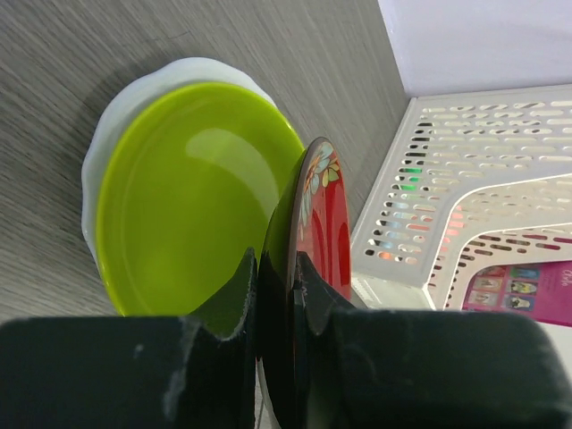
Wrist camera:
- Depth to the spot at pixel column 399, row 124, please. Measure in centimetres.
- 43.3 cm.
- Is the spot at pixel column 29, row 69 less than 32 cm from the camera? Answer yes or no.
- Yes.
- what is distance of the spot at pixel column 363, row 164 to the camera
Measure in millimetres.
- 373 mm.
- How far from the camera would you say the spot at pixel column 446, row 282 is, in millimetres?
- 377 mm.
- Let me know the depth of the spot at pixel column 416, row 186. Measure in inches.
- 14.7 in.
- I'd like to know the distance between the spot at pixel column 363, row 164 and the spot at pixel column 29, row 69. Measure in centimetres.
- 29.7 cm.
